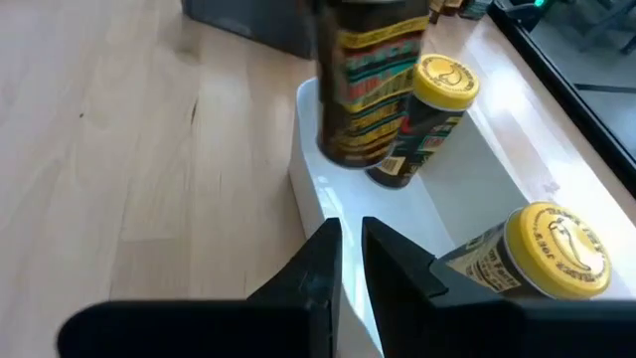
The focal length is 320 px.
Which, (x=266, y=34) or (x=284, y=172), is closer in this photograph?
(x=284, y=172)

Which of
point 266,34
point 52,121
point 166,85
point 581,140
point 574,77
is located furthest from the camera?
point 574,77

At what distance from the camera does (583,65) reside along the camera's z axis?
2525mm

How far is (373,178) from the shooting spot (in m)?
0.296

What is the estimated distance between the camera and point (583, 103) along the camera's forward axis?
0.434 m

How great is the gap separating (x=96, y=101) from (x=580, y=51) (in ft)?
11.500

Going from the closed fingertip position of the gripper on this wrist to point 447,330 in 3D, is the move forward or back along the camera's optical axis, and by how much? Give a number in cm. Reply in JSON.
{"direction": "back", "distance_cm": 5.8}

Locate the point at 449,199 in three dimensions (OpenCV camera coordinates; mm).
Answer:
(115, 18, 280)

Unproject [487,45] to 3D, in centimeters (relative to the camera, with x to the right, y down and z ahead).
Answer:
(26.9, -21.0, 50.7)

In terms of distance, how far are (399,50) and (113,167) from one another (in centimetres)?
23.2

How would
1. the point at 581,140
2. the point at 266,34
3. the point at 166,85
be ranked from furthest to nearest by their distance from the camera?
1. the point at 581,140
2. the point at 266,34
3. the point at 166,85

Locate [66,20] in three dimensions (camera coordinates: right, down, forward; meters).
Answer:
(-0.260, -0.164, 0.332)

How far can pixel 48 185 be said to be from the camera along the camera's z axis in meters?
0.233

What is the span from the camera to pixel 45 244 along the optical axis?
21.2 centimetres

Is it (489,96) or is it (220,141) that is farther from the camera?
(489,96)

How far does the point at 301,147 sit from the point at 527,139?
0.313 meters

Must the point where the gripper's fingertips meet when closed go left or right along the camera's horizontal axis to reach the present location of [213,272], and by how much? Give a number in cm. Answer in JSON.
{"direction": "left", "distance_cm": 8.3}

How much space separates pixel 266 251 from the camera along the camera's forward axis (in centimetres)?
24.3

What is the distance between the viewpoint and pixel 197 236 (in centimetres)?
23.8

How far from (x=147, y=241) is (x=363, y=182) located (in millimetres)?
179

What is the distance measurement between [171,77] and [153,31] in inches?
3.03

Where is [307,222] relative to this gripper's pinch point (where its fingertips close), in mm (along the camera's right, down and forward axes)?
(-18, 15, 138)

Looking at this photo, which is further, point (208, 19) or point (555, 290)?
point (208, 19)

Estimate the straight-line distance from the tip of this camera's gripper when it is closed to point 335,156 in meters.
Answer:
0.081

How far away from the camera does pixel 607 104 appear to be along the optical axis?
7.348ft

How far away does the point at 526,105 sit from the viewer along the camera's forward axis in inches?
17.07

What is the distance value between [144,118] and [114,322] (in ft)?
0.954
